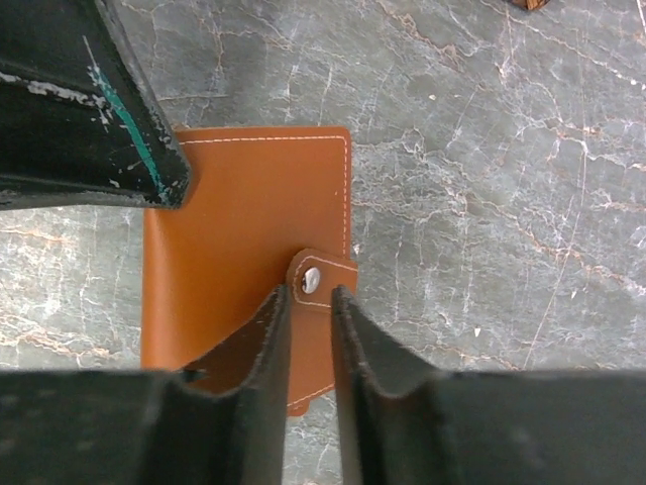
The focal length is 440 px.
How far away does the point at x=363, y=386 sit from the point where this was shot in inches? Number only. 2.6
How far away does the point at x=91, y=311 sit from the point where this was shot in inches? Number only. 6.3
How far away does the point at x=523, y=99 sit from the point where this was shot in inches? Number only. 8.1
